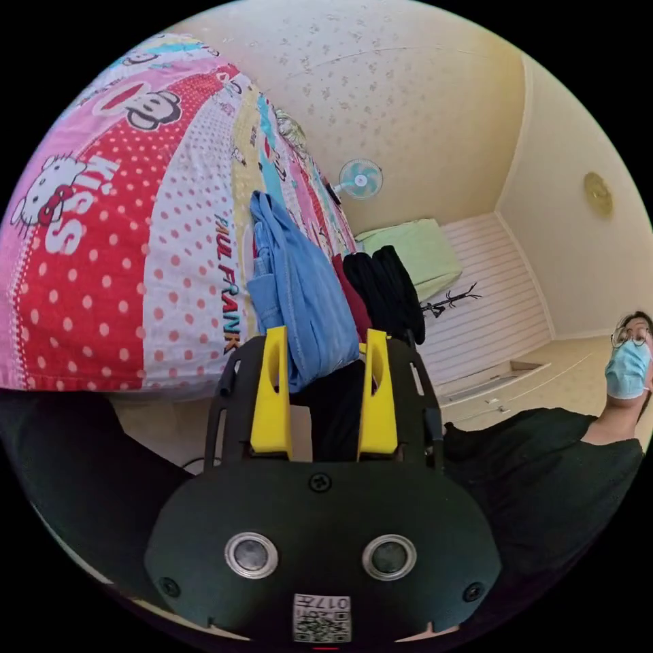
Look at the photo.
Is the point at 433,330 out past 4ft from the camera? Yes
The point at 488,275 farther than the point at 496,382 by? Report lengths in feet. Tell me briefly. Around 1.3ft deeper.
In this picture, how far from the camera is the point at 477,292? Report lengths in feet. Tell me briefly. Estimated at 6.7ft.
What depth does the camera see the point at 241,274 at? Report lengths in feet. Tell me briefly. It's about 0.7ft away.
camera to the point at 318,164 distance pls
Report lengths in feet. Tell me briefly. Somewhere near 4.0ft.
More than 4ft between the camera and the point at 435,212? Yes
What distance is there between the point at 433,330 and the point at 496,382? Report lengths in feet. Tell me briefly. I'd say 3.3ft.
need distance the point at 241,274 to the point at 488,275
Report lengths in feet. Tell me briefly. Around 9.7ft, point to point.
